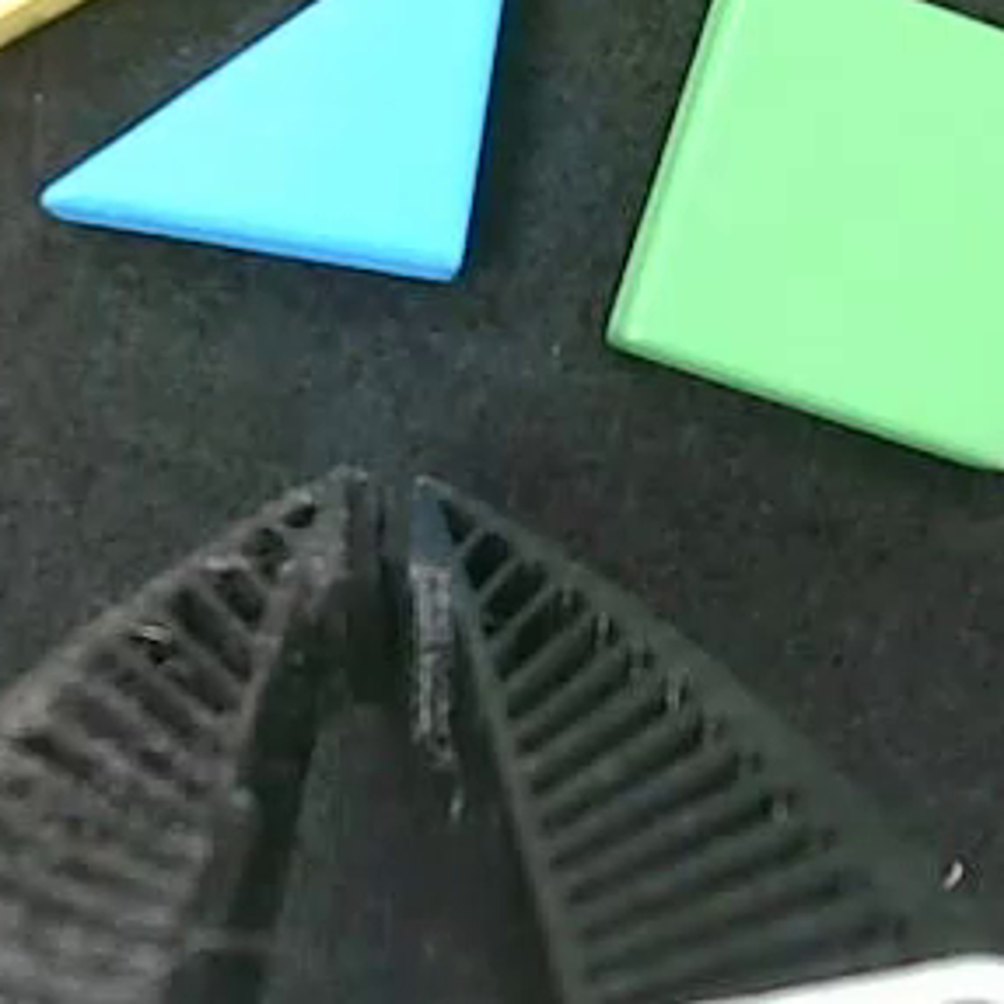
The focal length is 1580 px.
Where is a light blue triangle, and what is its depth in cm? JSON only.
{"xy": [337, 120], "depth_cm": 12.8}
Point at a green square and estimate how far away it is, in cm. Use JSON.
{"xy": [876, 204], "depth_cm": 13.0}
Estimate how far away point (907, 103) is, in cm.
13.1
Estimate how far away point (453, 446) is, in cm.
13.4
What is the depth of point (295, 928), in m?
0.130
